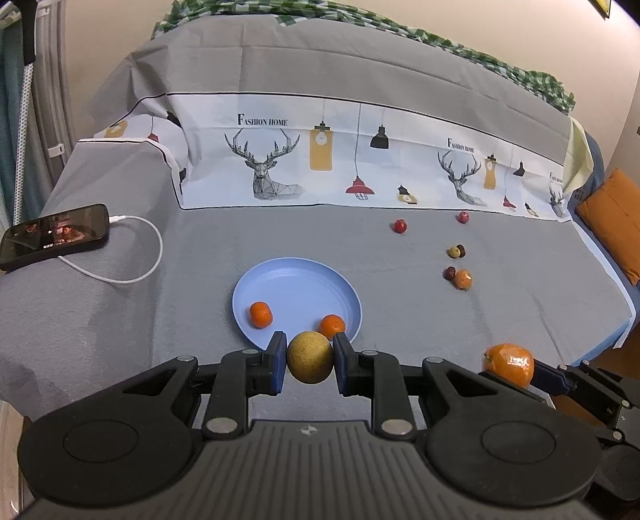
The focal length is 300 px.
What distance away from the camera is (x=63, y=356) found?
19.2cm

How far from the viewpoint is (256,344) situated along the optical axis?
15.27 inches

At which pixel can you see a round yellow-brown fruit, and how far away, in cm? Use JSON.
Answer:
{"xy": [310, 357], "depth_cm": 12.6}

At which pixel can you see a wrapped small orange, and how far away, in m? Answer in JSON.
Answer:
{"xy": [463, 279], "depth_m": 0.543}

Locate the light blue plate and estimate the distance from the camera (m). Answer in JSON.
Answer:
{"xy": [296, 280], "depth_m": 0.495}

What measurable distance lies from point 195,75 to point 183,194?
0.291 metres

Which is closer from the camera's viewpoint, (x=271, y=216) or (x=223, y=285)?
(x=223, y=285)

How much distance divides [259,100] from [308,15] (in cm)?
28.3

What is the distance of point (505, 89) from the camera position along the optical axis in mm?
710

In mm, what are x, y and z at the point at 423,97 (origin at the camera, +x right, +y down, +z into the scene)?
(313, -478, 696)

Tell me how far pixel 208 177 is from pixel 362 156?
402 millimetres

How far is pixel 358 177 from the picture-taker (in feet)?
2.478

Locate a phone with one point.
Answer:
(54, 236)

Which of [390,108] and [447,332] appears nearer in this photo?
[447,332]

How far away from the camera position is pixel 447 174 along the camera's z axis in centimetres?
82.4

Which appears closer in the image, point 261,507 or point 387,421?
point 261,507

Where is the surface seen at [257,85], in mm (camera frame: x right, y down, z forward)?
(-131, -437, 612)

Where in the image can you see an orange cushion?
(616,212)

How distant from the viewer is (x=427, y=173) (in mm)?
810

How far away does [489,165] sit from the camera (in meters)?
0.842

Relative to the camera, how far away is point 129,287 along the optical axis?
0.313 metres
